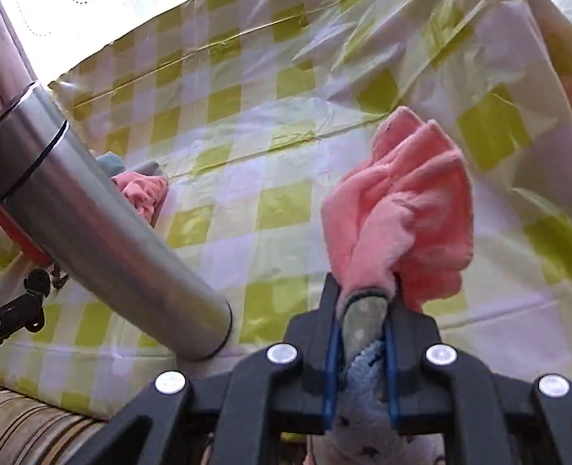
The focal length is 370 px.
Operator: please estimate depth for the spot at pixel [328, 346]
In metres, please.
Robot: 0.086 m
Operator: Seen from the camera, which is farther off, the spot at pixel [48, 232] or the spot at pixel [205, 193]?
Robot: the spot at pixel [205, 193]
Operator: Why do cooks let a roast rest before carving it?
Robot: Resting lets the meat hold on to more of its juices when it's sliced.
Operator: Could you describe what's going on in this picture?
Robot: A dark gripper with round white dots holds up a bunched pink, fuzzy cloth item above a shiny checked covering. A thick silvery cylinder slants in from the left, with another bit of pink cloth lying behind it. Some striped fabric shows in the bottom left corner.
Operator: The point seen at [407, 208] — depth? In metres, please.
Robot: 0.107 m
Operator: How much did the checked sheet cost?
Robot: The photo can't tell us what the sheet cost.
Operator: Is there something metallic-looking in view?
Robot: Yes, a silvery cylinder on the left.
